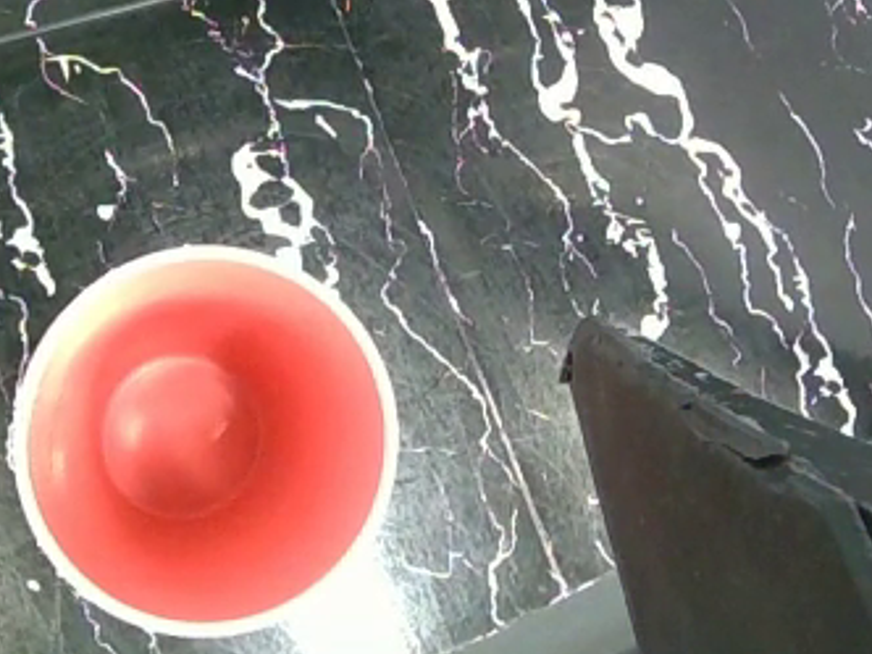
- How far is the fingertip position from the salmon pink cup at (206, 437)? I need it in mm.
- 168 millimeters from the fingertips.
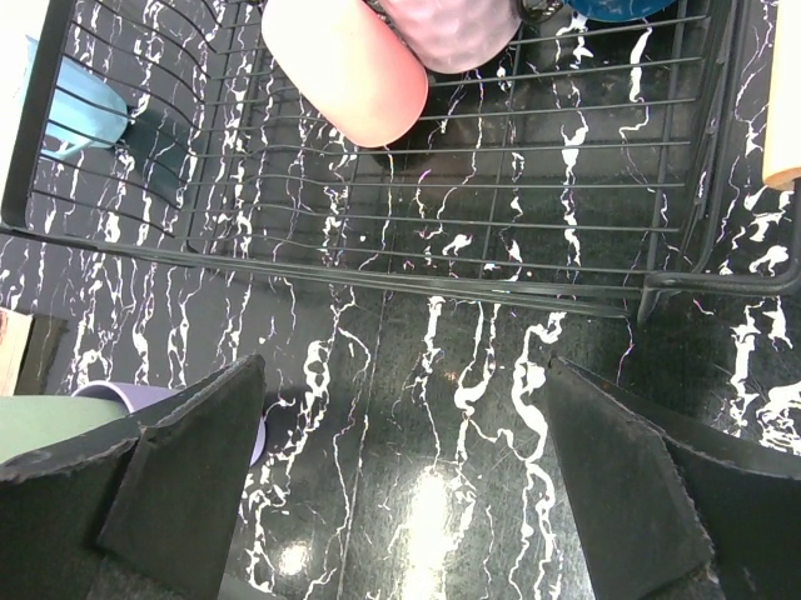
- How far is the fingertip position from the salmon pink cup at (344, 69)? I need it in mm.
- 229 millimeters from the fingertips.
